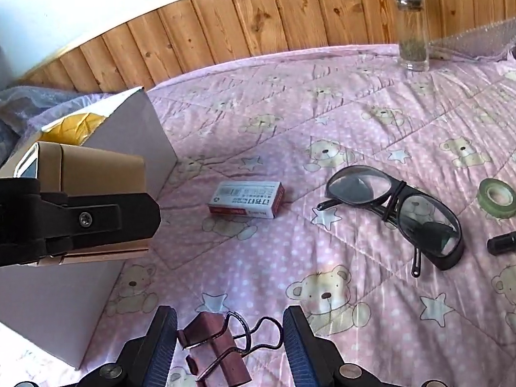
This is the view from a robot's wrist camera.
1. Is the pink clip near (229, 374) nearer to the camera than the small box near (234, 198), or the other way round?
The pink clip is closer.
